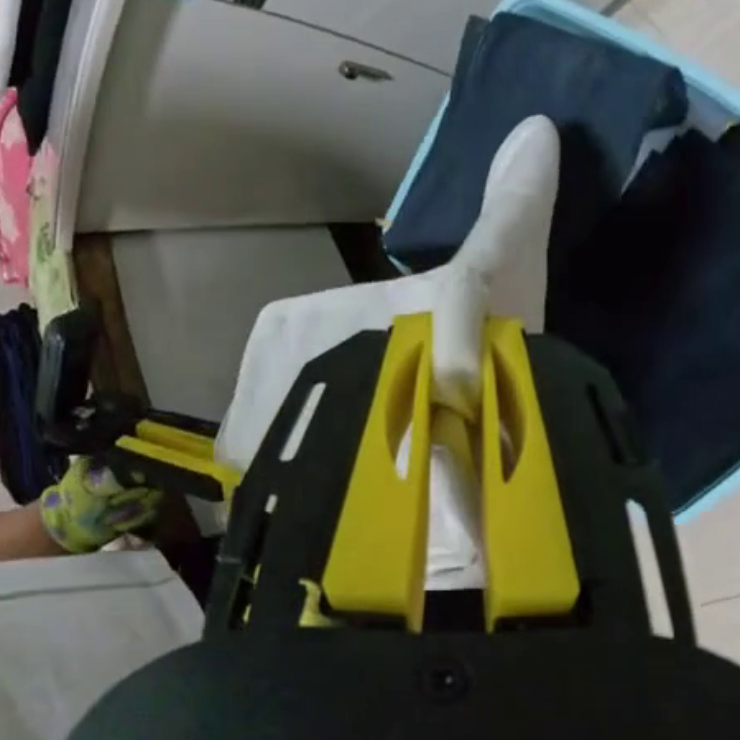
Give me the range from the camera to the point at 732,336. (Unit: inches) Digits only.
11.4
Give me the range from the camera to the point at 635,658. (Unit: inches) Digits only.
1.8
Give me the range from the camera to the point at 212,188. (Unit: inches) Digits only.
21.9
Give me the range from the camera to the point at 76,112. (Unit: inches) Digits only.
13.3
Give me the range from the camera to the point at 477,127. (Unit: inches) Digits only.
15.0
